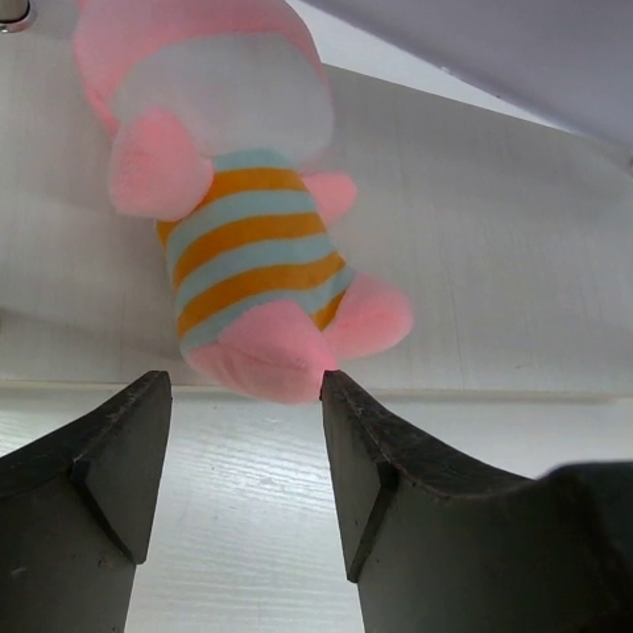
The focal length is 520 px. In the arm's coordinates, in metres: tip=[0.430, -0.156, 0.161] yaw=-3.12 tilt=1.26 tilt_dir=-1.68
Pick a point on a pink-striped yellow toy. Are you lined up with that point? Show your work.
Pink-striped yellow toy: pixel (207, 91)
Spot straight below the gripper: (182, 422)
Offset right in the image ~ -0.018 m, after correcting for the viewing angle (in raw pixels, the point is right of the landing spot)
Offset up in the image ~ 0.094 m
Image right, in the arm's axes = (cos(yaw), sin(yaw)) = (cos(-3.12), sin(-3.12)) = (-1.000, -0.022)
Image up, in the arm's axes = (-sin(yaw), cos(yaw)) = (0.022, -1.000)
Move = offset right * image right + offset up * image up = -0.018 * (-1.000, -0.022) + 0.094 * (0.022, -1.000) = (0.020, -0.094) m
Target = tip + move = (0.430, -0.156) + (0.020, -0.094) = (0.450, -0.250) m
Distance to move = sqrt(0.020**2 + (-0.094)**2) = 0.096 m
Lined up (within 0.02 m)? 0.096 >= 0.02, so no
